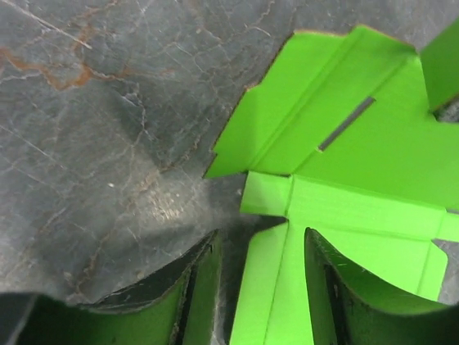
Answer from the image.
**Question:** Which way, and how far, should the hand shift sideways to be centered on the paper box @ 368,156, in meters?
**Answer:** 0.051 to the right

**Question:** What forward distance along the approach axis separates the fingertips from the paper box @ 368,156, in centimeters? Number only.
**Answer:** 3.2

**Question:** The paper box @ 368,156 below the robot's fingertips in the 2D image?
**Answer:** no

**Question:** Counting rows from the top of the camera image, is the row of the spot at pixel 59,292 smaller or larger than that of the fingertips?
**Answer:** larger

